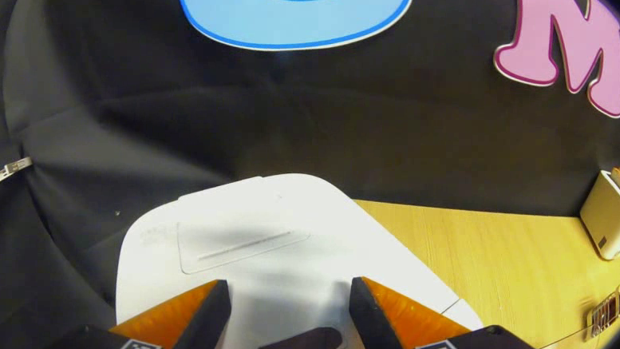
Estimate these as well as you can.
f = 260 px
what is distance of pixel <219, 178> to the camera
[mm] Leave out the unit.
500
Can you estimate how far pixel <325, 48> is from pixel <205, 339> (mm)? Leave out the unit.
326
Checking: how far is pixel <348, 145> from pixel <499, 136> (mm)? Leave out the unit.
246
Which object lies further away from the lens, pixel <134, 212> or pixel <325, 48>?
pixel <134, 212>
